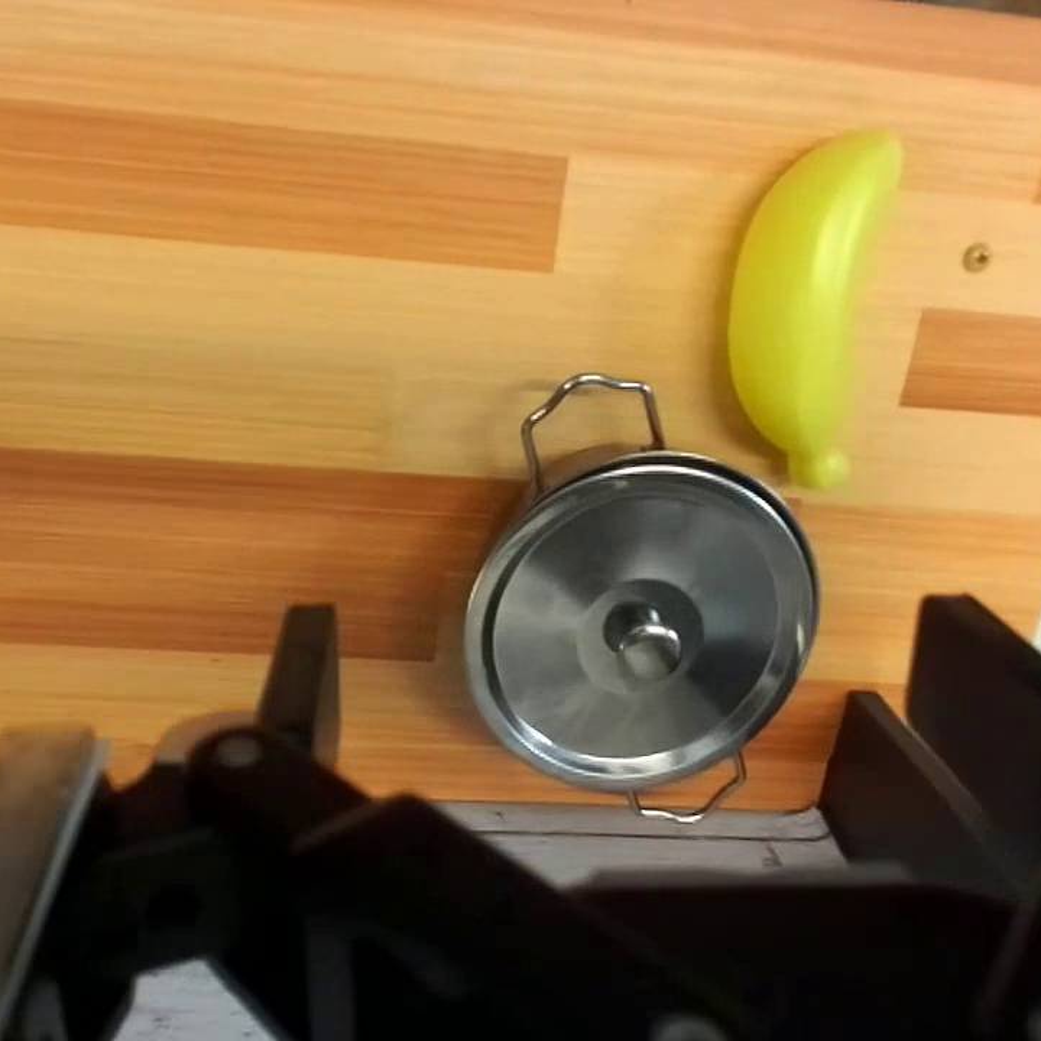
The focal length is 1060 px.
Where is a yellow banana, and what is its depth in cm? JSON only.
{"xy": [819, 214], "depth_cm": 27.2}
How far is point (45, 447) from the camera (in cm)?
30.2
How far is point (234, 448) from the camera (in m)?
0.308
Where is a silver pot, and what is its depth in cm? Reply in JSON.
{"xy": [639, 626], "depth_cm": 31.3}
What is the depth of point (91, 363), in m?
0.296
